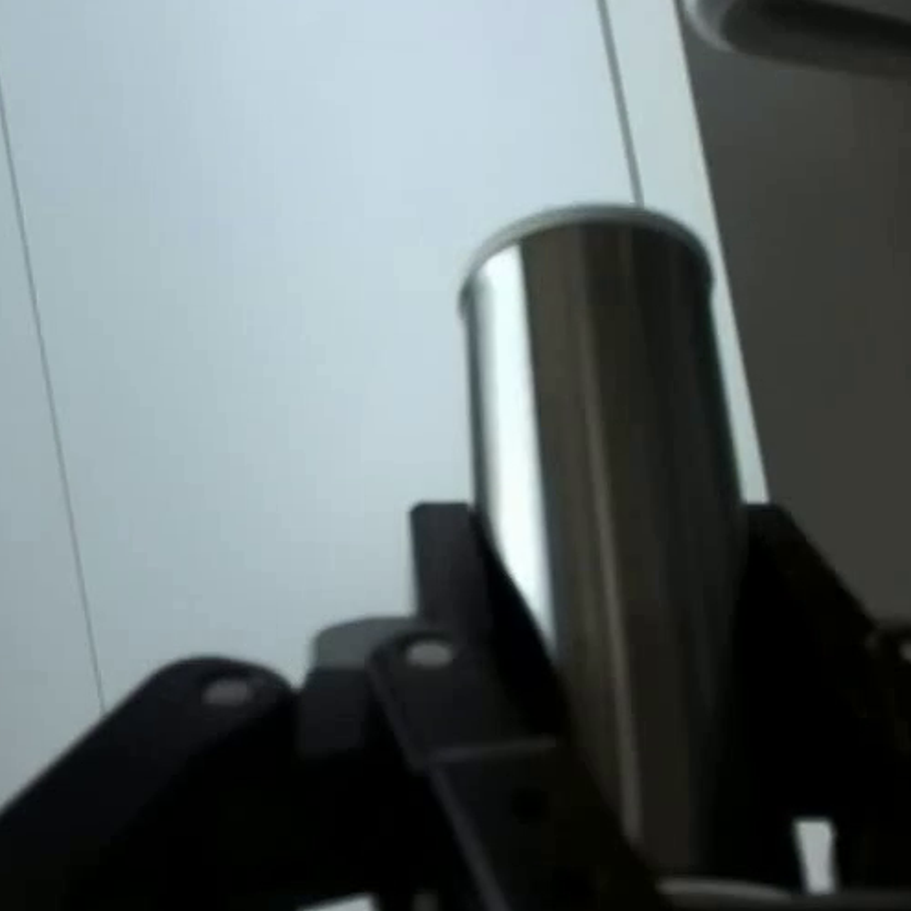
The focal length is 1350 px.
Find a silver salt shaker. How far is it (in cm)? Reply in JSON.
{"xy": [600, 385], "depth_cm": 15.0}
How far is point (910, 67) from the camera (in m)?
0.22
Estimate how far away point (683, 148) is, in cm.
32.5
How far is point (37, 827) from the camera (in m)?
0.10
